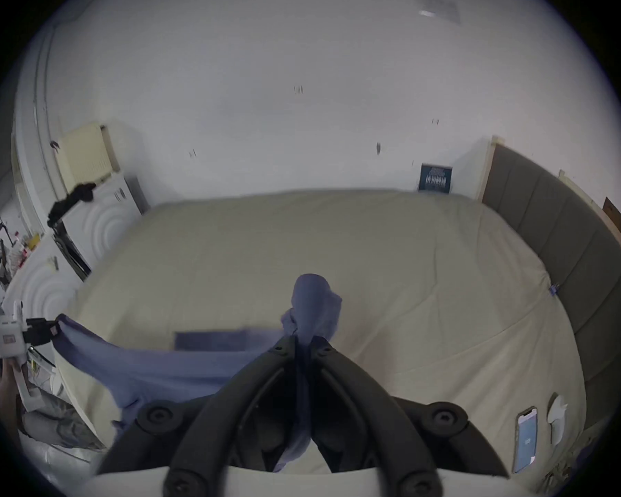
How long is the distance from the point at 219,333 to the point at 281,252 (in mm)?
280

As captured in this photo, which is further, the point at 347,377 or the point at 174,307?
the point at 174,307

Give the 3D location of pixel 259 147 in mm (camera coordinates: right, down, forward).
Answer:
(-243, -491, 851)

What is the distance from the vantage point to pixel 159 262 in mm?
579

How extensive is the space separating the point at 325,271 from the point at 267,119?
2.436 feet

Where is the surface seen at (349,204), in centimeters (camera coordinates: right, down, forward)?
(15.1, -17.2, 74.5)

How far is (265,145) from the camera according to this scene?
33.21 inches

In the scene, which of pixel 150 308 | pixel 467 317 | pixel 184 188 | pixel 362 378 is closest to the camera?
pixel 362 378

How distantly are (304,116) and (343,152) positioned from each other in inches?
9.37

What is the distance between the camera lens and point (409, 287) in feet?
1.37

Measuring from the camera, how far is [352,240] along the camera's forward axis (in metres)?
0.57

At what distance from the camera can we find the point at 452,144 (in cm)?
69.0

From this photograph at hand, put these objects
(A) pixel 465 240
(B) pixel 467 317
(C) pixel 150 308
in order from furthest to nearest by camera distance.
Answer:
(A) pixel 465 240
(C) pixel 150 308
(B) pixel 467 317

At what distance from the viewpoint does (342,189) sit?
0.87 m

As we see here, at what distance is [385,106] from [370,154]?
0.786 ft

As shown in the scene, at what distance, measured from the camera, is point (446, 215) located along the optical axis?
24.74 inches

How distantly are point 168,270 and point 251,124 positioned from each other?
72.7cm

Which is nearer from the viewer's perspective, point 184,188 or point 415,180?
point 415,180

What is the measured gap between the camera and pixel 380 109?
67.4 centimetres

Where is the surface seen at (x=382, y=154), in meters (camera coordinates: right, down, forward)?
(0.332, -0.433, 0.805)

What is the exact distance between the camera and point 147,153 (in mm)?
884

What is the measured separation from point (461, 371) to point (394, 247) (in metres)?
0.36

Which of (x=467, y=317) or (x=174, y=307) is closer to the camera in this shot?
(x=467, y=317)
